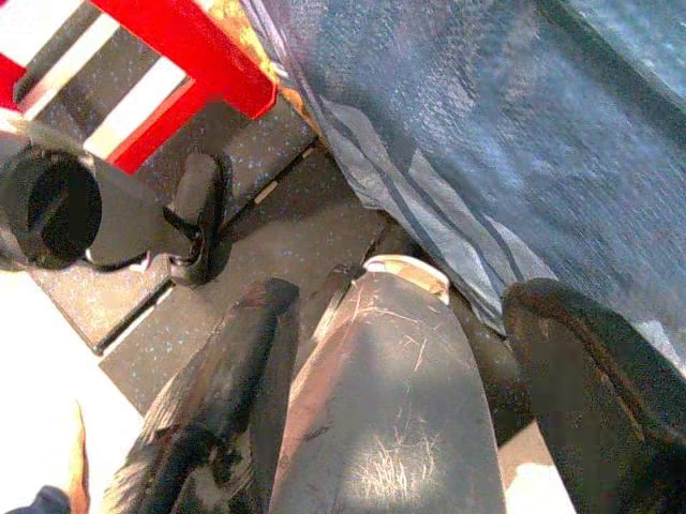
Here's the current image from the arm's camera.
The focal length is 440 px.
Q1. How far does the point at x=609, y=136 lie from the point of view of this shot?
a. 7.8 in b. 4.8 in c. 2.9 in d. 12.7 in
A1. b.

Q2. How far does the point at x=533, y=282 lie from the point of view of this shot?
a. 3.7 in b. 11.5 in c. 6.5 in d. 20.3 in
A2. a.

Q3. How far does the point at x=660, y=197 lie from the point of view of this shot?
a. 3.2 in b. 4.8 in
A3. b.

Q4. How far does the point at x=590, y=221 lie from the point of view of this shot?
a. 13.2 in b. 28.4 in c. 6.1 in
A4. c.

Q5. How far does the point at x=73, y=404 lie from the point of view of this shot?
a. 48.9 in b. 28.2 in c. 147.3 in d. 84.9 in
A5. b.

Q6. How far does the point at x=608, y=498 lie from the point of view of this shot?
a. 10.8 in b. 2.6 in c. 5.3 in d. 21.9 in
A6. b.

